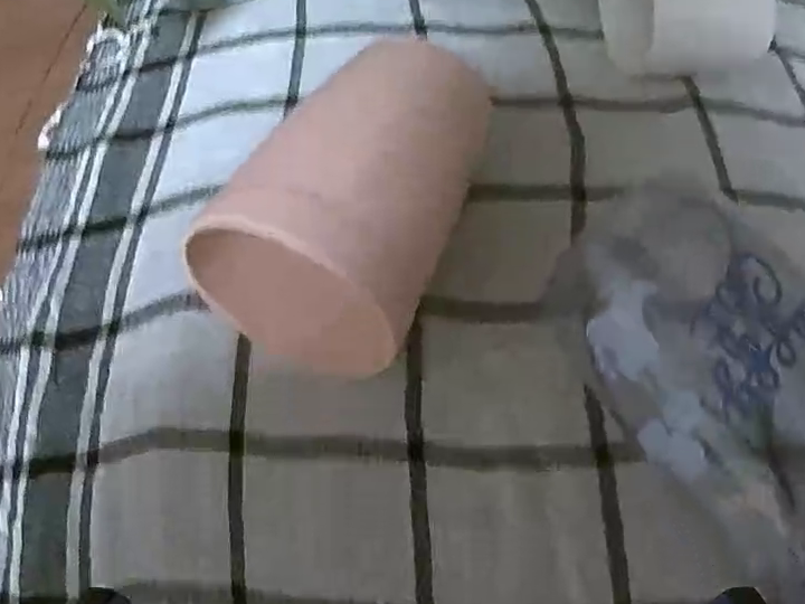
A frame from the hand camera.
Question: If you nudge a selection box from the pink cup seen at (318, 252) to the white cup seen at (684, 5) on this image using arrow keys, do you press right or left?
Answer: right

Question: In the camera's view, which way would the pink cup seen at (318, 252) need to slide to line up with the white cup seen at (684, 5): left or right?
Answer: right

